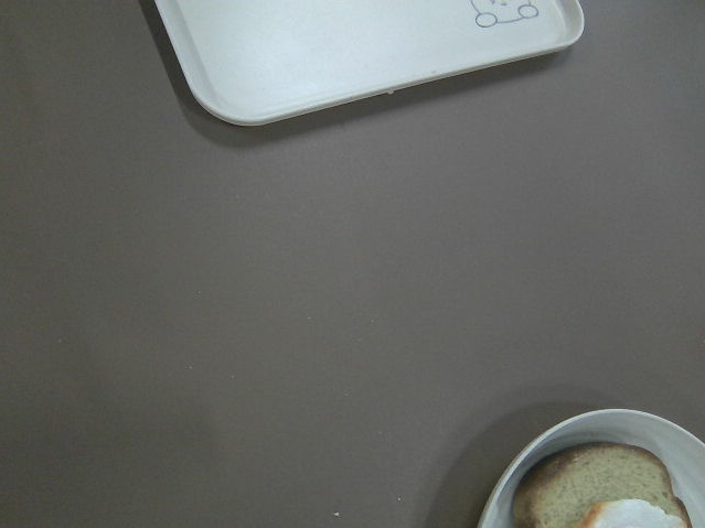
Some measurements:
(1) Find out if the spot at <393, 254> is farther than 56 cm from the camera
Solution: No
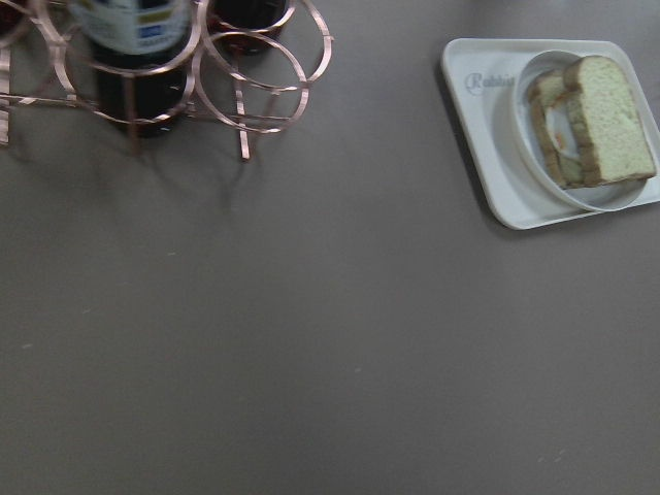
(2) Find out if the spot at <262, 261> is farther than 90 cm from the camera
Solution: No
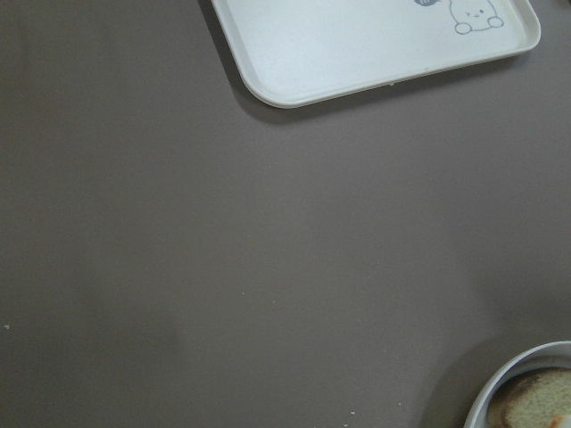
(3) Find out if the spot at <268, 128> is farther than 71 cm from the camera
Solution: No
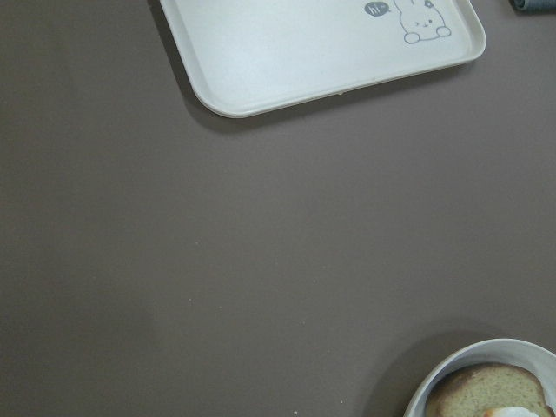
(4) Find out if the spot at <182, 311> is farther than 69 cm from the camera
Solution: No
